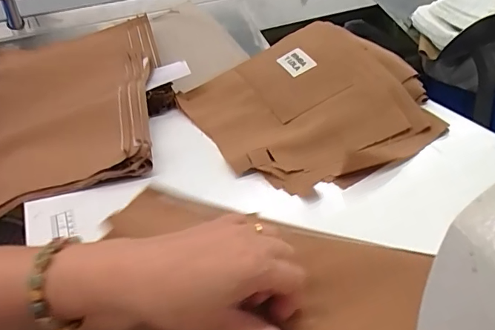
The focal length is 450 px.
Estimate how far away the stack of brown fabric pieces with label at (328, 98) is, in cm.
63.4
